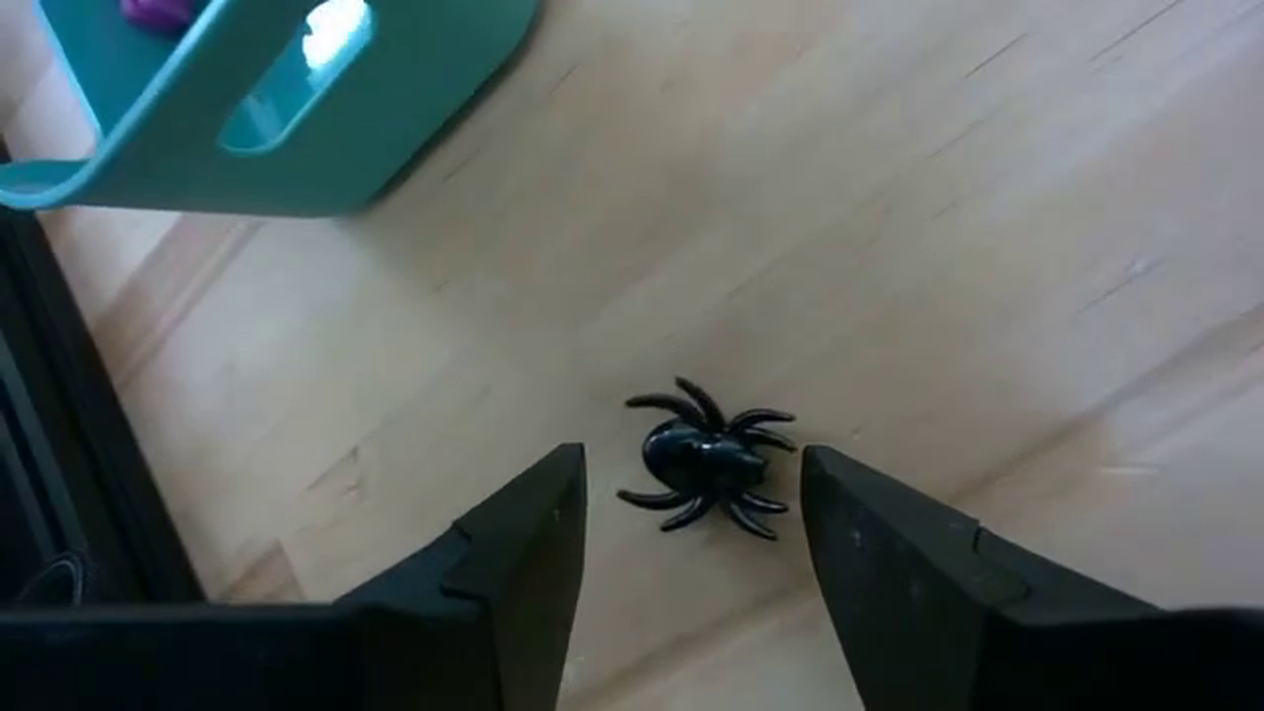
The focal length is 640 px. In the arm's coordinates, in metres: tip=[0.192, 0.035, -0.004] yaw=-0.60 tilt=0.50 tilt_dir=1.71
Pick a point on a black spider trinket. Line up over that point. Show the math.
Black spider trinket: at (706, 459)
Spot straight below the gripper: (707, 466)
Error right in the picture ~ 0.000 m
Error up in the picture ~ 0.001 m
Picture right, in the arm's axes = (cos(yaw), sin(yaw)) = (cos(-0.60), sin(-0.60)) = (0.825, -0.565)
Picture up, in the arm's axes = (-sin(yaw), cos(yaw)) = (0.565, 0.825)
Move = error right * picture right + error up * picture up = 0.000 * (0.825, -0.565) + 0.001 * (0.565, 0.825) = (0.001, 0.001) m
New position = tip + move = (0.192, 0.035) + (0.001, 0.001) = (0.193, 0.036) m
Length of the move = sqrt(0.001**2 + 0.001**2) = 0.001 m
Lined up before moving (within 0.02 m)? 0.001 < 0.02, so yes
